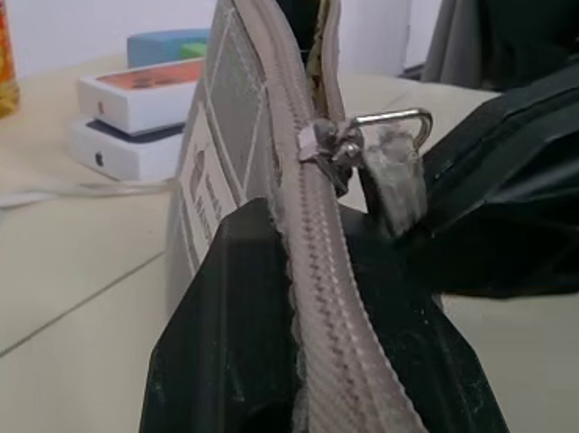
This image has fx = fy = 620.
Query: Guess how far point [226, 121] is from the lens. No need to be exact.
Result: I'd estimate 124 mm.
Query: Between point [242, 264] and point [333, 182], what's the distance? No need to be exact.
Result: It comes to 18 mm.
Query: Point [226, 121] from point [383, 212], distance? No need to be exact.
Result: That's roughly 50 mm.
